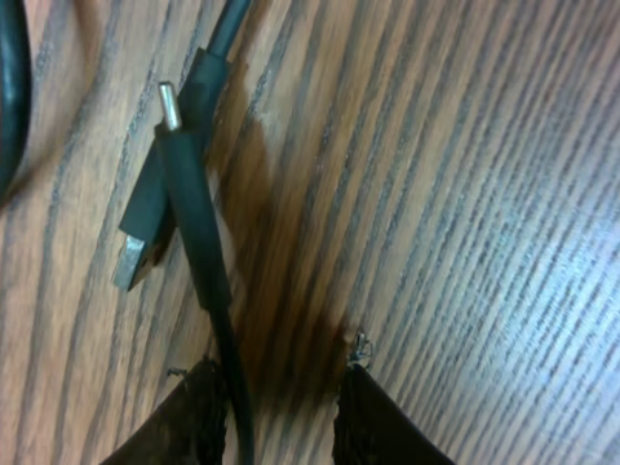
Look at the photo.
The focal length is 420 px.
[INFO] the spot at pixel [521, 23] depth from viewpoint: 8 centimeters
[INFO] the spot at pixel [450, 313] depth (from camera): 10 centimeters
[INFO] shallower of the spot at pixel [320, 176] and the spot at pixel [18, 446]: the spot at pixel [320, 176]
